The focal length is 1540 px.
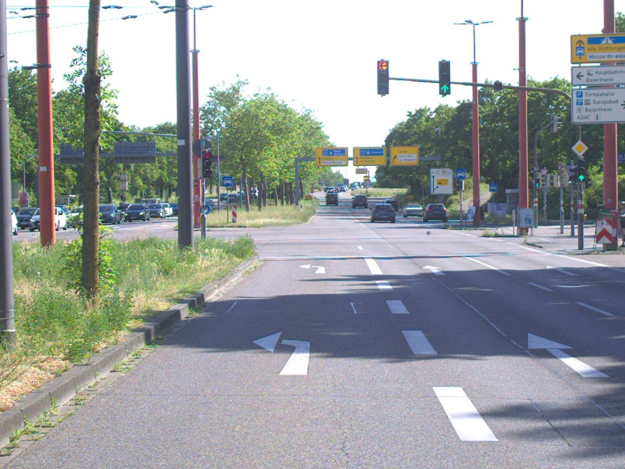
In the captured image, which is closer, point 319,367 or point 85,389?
point 85,389

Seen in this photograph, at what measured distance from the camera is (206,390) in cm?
1293

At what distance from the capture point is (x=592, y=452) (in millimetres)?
9951

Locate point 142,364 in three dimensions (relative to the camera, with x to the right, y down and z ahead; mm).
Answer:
(-1647, 1249, 14991)

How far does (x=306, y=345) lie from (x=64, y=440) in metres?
7.32

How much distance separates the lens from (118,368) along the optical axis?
46.3 ft

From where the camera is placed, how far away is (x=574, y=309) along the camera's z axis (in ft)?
76.7

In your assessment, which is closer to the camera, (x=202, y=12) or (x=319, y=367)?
(x=319, y=367)

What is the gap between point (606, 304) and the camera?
2451 centimetres

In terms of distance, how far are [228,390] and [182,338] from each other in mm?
4901

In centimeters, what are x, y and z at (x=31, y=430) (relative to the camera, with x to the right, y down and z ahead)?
(-185, 128, 1013)

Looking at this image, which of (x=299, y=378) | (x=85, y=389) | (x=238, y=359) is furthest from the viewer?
(x=238, y=359)

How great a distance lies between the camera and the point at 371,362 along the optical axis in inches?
606

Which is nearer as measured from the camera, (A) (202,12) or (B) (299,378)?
(B) (299,378)

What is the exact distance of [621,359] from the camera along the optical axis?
627 inches

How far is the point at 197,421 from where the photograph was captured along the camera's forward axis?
36.1 feet

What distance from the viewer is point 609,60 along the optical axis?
50109 mm

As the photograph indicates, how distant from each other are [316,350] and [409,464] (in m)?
7.40

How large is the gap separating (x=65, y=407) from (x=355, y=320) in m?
9.82

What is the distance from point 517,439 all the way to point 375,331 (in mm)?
8652

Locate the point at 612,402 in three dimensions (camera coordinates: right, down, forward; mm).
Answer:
(2435, 1350, 12502)

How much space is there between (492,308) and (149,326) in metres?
7.52

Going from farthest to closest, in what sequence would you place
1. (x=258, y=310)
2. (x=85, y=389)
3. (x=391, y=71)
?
1. (x=391, y=71)
2. (x=258, y=310)
3. (x=85, y=389)
